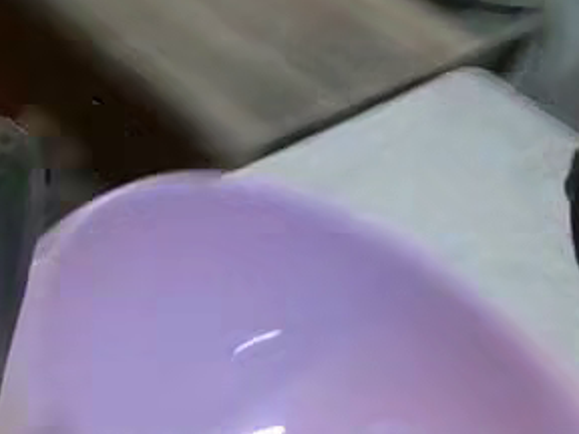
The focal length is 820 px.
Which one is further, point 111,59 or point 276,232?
point 111,59

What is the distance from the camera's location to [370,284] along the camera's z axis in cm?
21.4

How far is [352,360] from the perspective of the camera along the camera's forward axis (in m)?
0.216

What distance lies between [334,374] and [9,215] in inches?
5.61

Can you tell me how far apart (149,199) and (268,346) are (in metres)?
0.059

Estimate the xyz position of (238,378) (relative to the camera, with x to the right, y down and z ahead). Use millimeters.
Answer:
(-13, 40, 207)

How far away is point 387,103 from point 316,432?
30.5cm

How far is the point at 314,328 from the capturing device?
213mm

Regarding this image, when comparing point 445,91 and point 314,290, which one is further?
point 445,91

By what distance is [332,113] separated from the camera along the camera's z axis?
1.421 ft

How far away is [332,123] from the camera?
44.1cm

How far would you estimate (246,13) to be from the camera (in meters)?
0.478

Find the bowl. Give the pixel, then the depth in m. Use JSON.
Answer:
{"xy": [262, 398], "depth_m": 0.211}

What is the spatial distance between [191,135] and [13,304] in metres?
0.291

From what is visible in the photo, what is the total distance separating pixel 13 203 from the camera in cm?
8.6

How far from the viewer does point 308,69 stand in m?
0.459

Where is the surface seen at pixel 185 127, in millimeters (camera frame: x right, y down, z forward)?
(-49, -42, 378)

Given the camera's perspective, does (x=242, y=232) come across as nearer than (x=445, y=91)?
Yes
